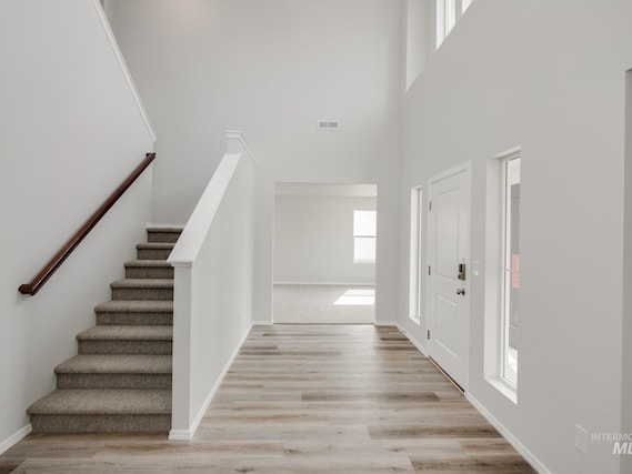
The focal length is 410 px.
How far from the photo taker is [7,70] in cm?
242

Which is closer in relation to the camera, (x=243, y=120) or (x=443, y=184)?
(x=443, y=184)

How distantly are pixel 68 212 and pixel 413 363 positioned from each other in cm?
347

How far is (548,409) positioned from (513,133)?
5.61ft

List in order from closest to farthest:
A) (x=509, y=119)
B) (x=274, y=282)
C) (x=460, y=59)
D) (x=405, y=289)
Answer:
(x=509, y=119) → (x=460, y=59) → (x=405, y=289) → (x=274, y=282)

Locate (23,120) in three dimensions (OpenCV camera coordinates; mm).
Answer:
(-1837, -733, 2559)

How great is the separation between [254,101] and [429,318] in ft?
13.0

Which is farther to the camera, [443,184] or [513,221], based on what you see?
[443,184]

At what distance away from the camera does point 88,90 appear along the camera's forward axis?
335cm

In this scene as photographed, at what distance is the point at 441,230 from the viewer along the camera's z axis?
4.15m

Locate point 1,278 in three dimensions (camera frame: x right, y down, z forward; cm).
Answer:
(-183, 24, 237)

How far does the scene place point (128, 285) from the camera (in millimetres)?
3714

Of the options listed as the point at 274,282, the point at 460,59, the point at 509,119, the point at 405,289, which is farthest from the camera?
the point at 274,282

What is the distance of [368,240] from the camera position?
1122cm

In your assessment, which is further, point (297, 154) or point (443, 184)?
point (297, 154)

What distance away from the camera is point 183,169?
595cm

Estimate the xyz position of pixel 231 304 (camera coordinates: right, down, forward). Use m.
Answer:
(-0.87, 0.70, 4.20)

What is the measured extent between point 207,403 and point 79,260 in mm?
1510

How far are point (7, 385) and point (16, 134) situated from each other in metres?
1.52

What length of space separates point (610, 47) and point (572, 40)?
0.30 metres

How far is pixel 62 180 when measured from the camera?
2998 millimetres

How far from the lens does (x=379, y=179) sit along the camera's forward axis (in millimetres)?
6086

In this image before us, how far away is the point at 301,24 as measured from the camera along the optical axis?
6.06 meters
